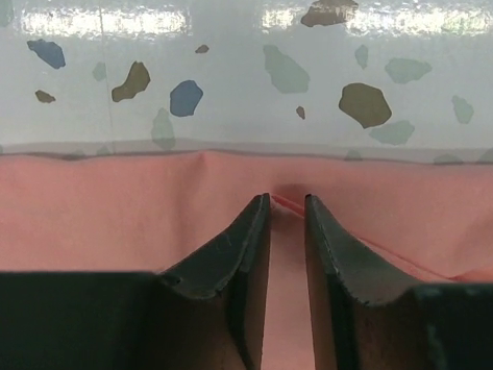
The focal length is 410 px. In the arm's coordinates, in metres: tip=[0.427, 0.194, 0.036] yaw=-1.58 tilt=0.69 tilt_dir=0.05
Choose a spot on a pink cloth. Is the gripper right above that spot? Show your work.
Pink cloth: pixel (23, 213)
Going straight down, the gripper lands at: (287, 199)
Gap right in the picture: about -0.110 m
Gap up in the picture: about -0.009 m
Picture right, in the arm's axes = (cos(yaw), sin(yaw)) = (cos(-1.58), sin(-1.58)) = (-0.009, -1.000)
Picture up, in the arm's axes = (-sin(yaw), cos(yaw)) = (1.000, -0.009)
Move = gap right * picture right + gap up * picture up = -0.110 * (-0.009, -1.000) + (-0.009) * (1.000, -0.009) = (-0.008, 0.110) m
Target = tip + move = (0.427, 0.194) + (-0.008, 0.110) = (0.419, 0.304) m
Length of the move = sqrt((-0.008)^2 + 0.110^2) = 0.110 m
Lined up (within 0.02 m)? 0.110 >= 0.02, so no
